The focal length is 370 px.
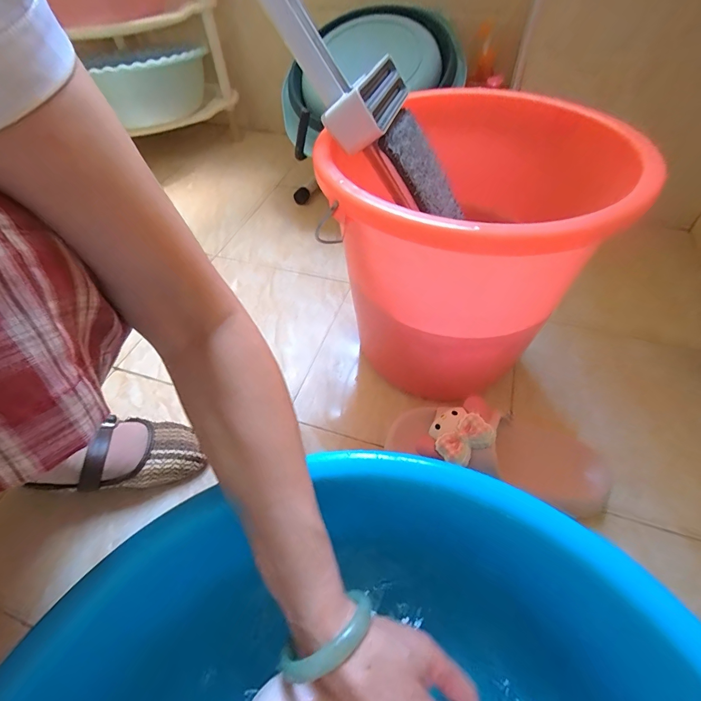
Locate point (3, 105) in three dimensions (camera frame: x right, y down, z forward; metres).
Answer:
(-0.127, -0.090, 0.135)

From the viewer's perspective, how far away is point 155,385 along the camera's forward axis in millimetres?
570

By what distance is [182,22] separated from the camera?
86.0 centimetres

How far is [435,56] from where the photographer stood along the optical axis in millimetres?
716

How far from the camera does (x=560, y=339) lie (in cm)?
59.5

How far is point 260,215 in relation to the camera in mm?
833

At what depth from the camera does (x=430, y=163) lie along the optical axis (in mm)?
422

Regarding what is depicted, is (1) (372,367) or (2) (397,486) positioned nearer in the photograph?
(2) (397,486)

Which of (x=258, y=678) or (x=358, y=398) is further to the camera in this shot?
(x=358, y=398)

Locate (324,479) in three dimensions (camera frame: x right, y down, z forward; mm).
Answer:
(-21, 105, 301)

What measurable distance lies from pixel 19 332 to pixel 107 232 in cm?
6.2

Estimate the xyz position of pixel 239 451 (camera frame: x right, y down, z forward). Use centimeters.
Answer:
(-7.3, 6.7, 24.2)

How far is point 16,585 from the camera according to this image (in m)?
0.405

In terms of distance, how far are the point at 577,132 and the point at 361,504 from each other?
447 millimetres

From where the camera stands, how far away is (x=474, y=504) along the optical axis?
280 millimetres

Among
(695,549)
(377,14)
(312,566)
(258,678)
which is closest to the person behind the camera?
(312,566)

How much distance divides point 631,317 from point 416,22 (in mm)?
699

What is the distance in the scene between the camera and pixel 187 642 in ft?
0.969

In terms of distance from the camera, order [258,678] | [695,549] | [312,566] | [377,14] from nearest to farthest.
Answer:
1. [312,566]
2. [258,678]
3. [695,549]
4. [377,14]

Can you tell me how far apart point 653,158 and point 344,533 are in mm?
452

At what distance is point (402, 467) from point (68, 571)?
0.409 m

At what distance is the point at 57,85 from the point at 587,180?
0.521 metres

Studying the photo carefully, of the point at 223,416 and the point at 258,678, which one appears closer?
the point at 223,416
